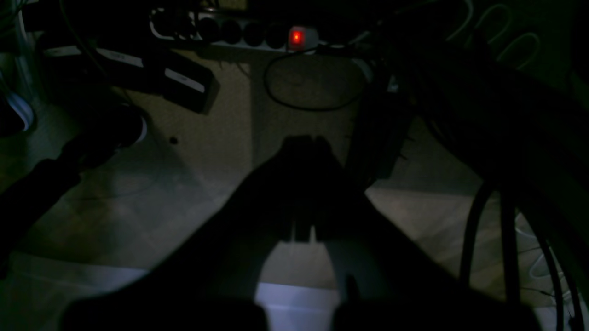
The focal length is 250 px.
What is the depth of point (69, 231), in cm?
102.0
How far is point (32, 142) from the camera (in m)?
0.775
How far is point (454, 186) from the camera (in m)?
0.750
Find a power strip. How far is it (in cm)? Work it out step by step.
Position in the image: (239, 32)
Opposite edges: (150, 21), (318, 40)
Size in pixels = sqrt((318 - 150)**2 + (40 - 21)**2) = 169 px
Real size ~ 32.4 cm
Depth = focal length * real size / size in pixels = 250 * 32.4 / 169 = 47.9 cm
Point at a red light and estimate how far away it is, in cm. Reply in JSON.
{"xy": [297, 36], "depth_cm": 47.7}
